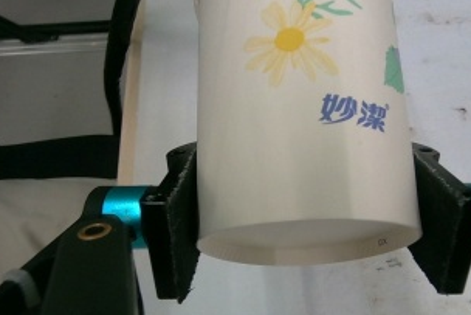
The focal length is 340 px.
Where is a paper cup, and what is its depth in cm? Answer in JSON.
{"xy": [307, 188], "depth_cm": 7.1}
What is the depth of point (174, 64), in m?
0.30
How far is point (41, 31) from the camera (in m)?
1.32
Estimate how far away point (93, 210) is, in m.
0.08
